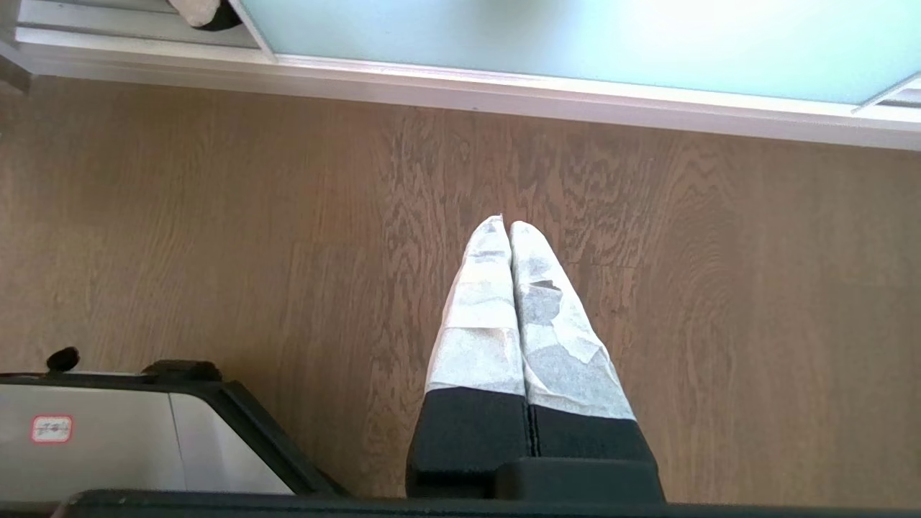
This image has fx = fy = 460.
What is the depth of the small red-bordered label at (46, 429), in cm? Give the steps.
Physical size: about 3.2 cm
Edges: (32, 429), (72, 429)
Apparent size = 72 - 32 = 40 px
Depth = focal length * physical size / apparent size = 460 * 3.2 / 40 = 36.8 cm
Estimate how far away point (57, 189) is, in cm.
66.8
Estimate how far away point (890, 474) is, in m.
0.669
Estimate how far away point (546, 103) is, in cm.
68.3
